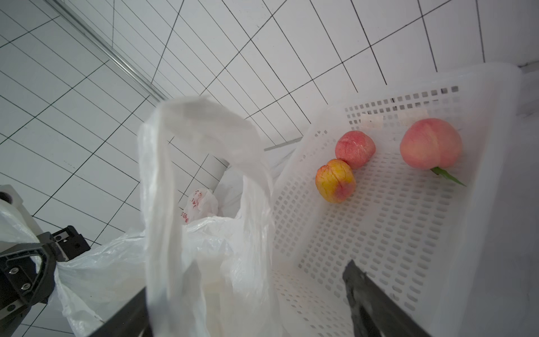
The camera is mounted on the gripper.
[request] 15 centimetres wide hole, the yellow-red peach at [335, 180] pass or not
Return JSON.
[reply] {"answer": true}
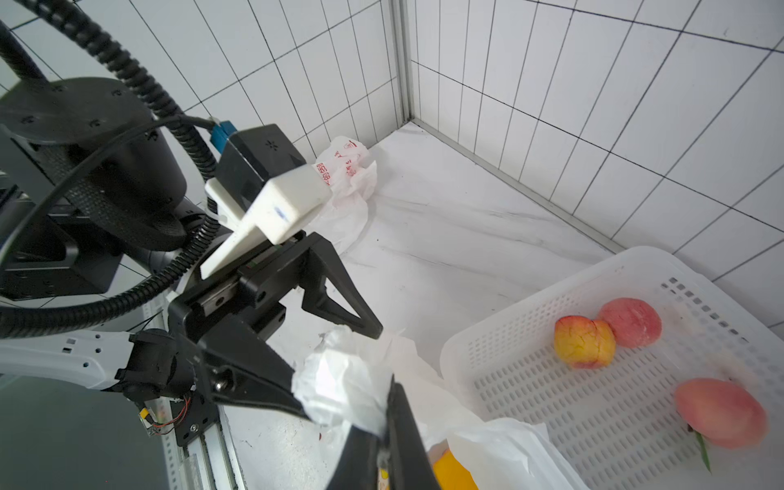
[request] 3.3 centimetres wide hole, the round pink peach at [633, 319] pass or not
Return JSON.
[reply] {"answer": false}
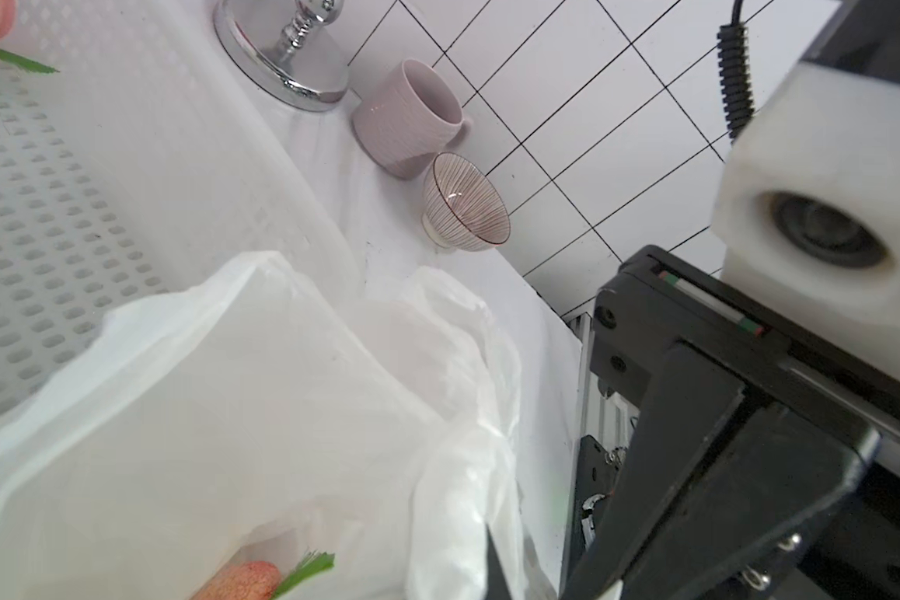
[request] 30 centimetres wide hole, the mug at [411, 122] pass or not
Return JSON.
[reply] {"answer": true}
